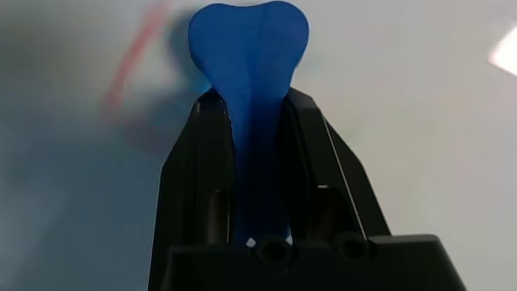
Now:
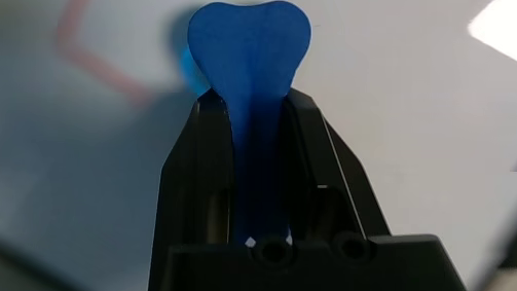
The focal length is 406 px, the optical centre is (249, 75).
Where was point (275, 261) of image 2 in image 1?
on the gripper
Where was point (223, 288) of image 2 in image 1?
on the gripper
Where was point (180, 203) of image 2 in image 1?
on the gripper
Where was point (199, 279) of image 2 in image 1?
on the gripper
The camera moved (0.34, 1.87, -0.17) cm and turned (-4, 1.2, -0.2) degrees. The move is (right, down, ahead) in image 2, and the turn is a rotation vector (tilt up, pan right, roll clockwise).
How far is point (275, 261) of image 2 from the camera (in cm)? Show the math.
Same point in image 1: it moves with the camera, so can't triangulate
Estimated depth ≈ 6.8 cm
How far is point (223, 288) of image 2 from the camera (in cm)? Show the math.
Same point in image 1: it moves with the camera, so can't triangulate
Estimated depth ≈ 6.1 cm
